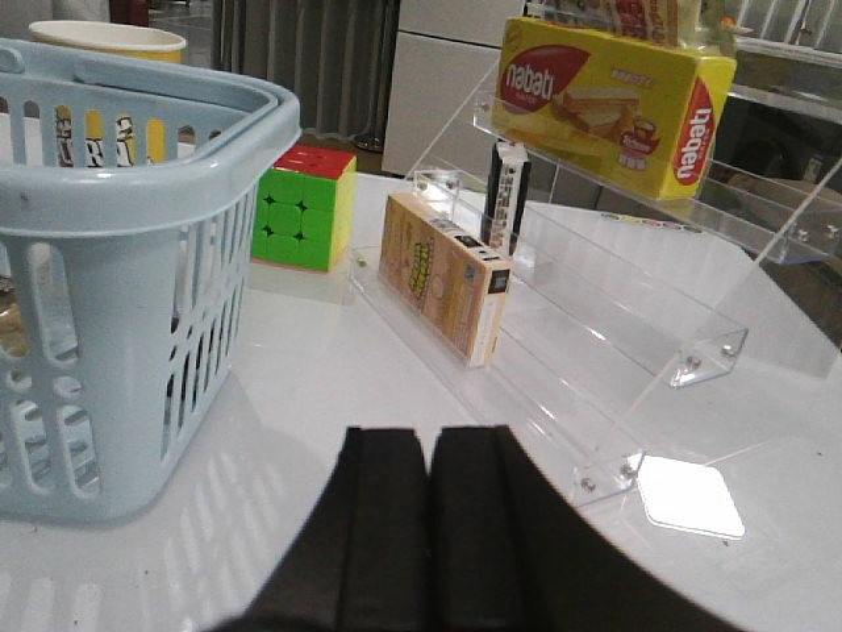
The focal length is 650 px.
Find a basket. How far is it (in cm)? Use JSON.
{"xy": [124, 262], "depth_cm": 23.2}
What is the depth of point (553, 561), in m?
0.076
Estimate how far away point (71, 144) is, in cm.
40.7
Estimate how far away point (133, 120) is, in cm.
39.9
